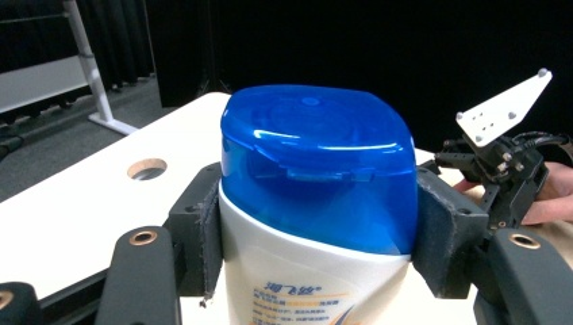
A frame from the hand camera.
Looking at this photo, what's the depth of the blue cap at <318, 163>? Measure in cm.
6.4 cm
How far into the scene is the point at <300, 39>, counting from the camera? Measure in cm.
102.7 cm
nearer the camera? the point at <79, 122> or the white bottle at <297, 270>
the white bottle at <297, 270>
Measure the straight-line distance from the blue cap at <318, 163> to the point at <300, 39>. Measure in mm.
1056 mm
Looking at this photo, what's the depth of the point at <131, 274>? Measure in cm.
5.5 cm
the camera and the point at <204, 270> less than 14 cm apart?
yep
